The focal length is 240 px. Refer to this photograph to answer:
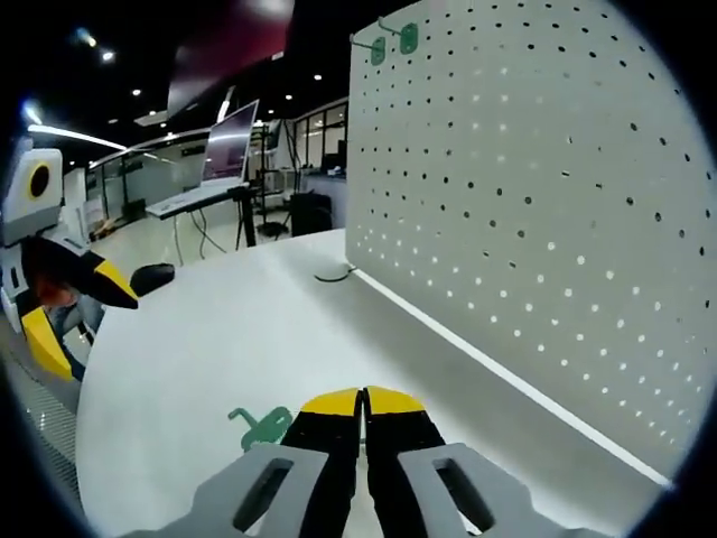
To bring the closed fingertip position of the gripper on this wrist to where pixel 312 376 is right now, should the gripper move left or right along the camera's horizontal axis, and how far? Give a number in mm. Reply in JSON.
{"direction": "left", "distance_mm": 54}

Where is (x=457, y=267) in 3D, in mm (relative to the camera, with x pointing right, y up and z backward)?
(87, 9, -205)

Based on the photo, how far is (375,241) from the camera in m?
0.294

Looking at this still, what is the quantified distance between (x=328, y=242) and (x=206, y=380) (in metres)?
0.358

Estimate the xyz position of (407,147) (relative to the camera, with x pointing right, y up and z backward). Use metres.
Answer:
(0.045, 0.131, -0.210)

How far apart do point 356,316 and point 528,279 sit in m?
0.179

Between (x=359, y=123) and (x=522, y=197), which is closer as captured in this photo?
(x=522, y=197)

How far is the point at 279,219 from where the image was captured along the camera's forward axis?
362.6 centimetres

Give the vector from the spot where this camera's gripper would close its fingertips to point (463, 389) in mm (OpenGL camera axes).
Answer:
(74, -40, -45)

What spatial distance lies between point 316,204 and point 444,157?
7.820ft

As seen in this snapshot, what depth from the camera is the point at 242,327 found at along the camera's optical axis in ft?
0.762

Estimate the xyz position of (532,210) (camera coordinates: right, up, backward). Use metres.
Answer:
(0.121, 0.048, -0.131)

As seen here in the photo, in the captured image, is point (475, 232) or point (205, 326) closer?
point (475, 232)

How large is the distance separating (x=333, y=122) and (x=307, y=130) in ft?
3.246

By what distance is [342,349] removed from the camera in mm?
217

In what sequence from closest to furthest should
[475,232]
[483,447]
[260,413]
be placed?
1. [483,447]
2. [260,413]
3. [475,232]

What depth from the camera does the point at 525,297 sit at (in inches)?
5.97

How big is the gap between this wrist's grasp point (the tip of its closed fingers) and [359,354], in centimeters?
8.6

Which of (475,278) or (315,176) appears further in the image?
(315,176)

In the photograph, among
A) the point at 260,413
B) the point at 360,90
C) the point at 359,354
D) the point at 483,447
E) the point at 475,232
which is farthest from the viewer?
the point at 360,90

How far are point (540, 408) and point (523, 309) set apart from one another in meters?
0.095

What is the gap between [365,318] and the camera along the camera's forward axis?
0.260m

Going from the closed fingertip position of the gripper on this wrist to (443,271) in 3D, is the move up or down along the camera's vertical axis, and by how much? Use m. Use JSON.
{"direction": "up", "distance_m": 0.061}

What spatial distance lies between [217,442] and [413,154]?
298mm

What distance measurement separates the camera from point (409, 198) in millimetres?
230

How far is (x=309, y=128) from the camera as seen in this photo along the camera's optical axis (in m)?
4.881

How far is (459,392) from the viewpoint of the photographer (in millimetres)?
170
